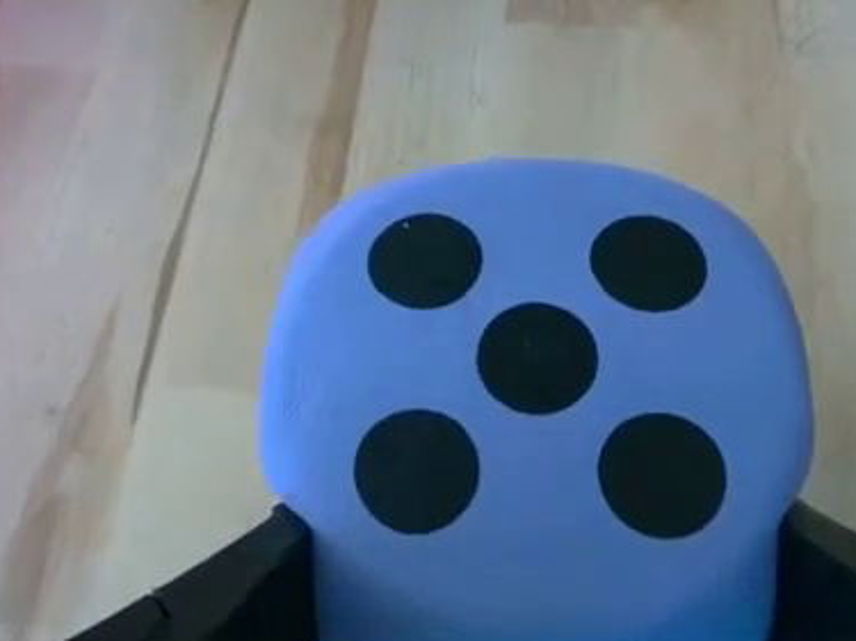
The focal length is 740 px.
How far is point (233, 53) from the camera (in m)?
0.241
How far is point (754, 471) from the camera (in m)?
0.095
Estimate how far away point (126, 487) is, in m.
0.183
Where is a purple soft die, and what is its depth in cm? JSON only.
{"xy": [528, 598], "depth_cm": 9.1}
